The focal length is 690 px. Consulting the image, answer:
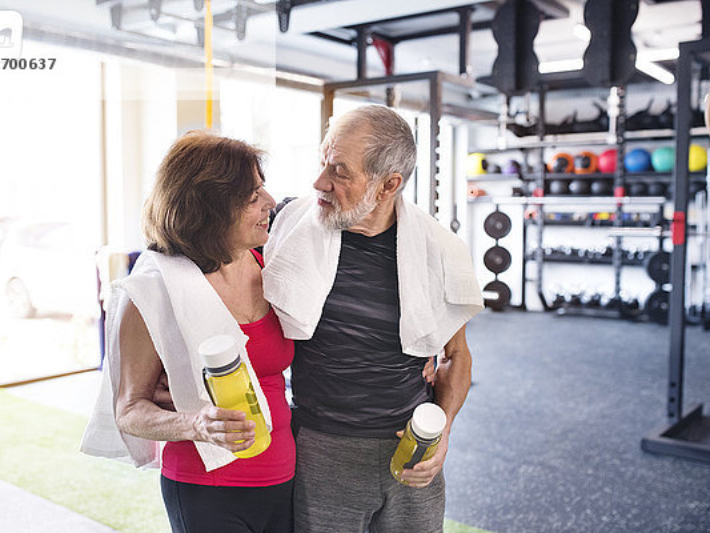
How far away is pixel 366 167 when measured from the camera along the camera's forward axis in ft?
4.48

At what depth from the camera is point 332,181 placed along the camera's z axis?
1.36 m

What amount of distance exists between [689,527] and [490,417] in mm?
1582

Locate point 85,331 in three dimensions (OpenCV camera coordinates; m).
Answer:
(-2.09, 0.50, 5.37)

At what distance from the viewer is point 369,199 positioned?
54.0 inches

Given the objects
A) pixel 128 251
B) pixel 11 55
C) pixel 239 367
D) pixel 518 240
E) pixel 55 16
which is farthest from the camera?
pixel 518 240

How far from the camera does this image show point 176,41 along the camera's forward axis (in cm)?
318

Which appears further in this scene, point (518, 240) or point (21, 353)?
point (518, 240)

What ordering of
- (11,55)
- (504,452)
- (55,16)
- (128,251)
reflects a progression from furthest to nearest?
(128,251) > (504,452) > (55,16) > (11,55)

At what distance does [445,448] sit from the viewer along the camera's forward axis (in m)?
1.35

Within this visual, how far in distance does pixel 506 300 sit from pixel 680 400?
4.12 ft

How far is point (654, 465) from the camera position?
345 centimetres

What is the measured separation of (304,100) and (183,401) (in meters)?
6.66

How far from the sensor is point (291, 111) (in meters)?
7.21

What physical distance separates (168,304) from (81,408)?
3632 mm

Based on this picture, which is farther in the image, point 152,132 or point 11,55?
point 152,132

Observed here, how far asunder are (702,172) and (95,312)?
6.37m

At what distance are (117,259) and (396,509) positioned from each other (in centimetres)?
358

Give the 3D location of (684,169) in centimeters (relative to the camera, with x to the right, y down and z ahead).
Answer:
(176, -52, 369)

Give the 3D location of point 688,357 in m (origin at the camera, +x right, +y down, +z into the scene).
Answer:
(2.93, 0.80, 6.05)

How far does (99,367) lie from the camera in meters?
4.90

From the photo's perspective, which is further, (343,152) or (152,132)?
(152,132)

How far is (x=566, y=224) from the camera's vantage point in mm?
8547
